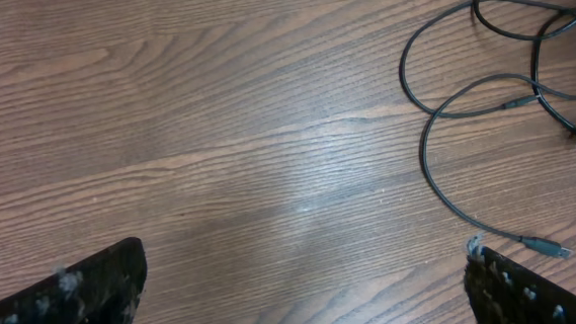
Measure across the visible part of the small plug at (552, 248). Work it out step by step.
Real span ≈ 5.3 cm
Endpoints: (521, 240), (571, 254)
Apparent span = √((571 − 521)² + (254 − 240)²) = 52 px
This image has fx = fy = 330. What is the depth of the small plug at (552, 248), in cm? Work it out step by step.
Distance from the camera = focal length × real span ÷ apparent span = 330 × 5.3 ÷ 52 = 33.6 cm
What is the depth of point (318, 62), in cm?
34.3
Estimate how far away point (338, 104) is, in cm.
33.7
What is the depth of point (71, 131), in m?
0.31
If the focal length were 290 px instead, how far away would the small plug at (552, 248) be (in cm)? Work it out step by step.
Distance from the camera = focal length × real span ÷ apparent span = 290 × 5.3 ÷ 52 = 29.6 cm
